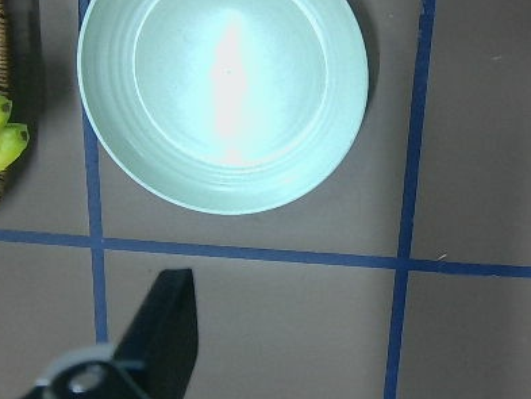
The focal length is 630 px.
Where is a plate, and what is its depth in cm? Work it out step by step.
Position in the image: (222, 60)
Opposite edges: (77, 70), (366, 70)
Size in pixels = 366 - 77 = 289 px
Physical size ~ 19.7 cm
Distance from the camera = focal length * physical size / size in pixels = 630 * 19.7 / 289 = 42.9 cm
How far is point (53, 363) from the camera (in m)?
0.531
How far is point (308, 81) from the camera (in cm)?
44.6
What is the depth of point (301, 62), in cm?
44.3
